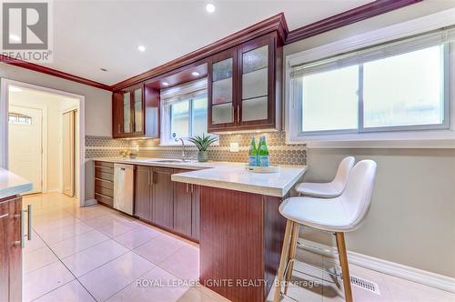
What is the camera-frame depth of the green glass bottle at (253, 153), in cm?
163.6
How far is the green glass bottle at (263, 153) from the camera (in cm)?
157.7
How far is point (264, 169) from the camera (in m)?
1.526
